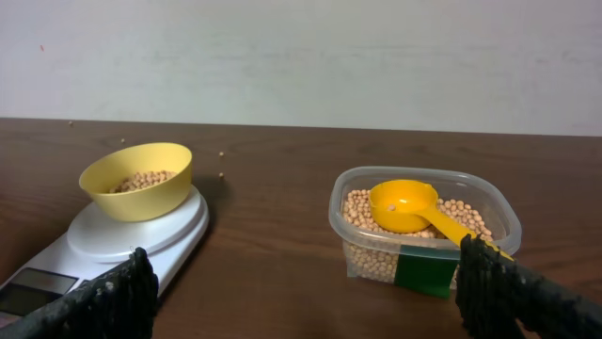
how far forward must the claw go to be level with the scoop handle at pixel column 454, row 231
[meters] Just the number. 0.127
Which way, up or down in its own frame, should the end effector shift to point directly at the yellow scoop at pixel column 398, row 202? down
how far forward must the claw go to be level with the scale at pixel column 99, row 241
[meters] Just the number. 0.172
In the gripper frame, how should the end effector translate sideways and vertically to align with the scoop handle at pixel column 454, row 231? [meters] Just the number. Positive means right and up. 0.123, -0.074
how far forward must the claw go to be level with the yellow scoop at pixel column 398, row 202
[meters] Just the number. 0.200
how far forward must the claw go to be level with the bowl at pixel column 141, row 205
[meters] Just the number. 0.187
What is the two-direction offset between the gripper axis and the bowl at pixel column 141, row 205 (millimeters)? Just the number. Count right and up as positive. -157, -89
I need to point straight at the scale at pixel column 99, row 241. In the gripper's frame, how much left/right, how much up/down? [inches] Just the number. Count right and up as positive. -7.9, -4.8
